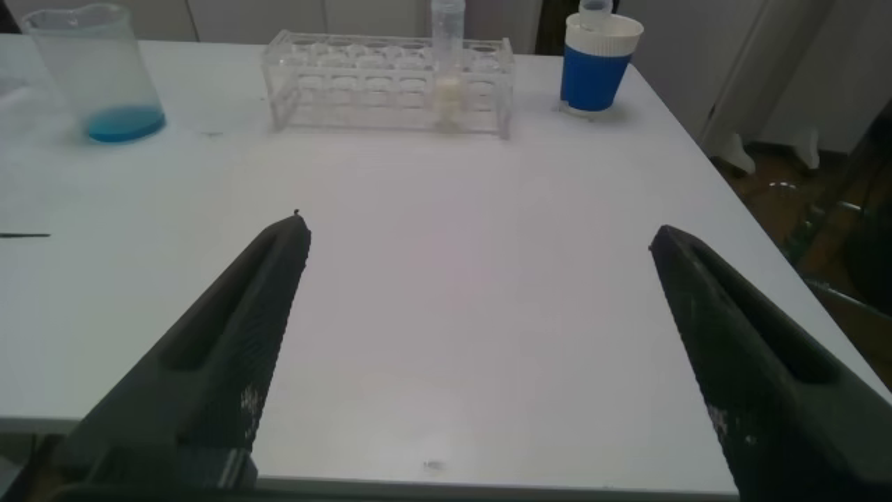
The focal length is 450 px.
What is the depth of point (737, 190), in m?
1.570
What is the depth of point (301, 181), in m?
0.394
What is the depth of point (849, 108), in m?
1.628
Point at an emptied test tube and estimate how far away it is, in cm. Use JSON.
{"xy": [443, 42], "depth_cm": 42.3}
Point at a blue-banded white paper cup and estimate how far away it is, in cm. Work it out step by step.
Pixel: (600, 50)
Edge pixels: (564, 61), (625, 66)
Apparent size = √((625 − 564)² + (66 − 61)²) = 61 px
Physical size ≈ 6.2 cm
Depth = focal length × physical size ÷ apparent size = 450 × 6.2 ÷ 61 = 45.7 cm
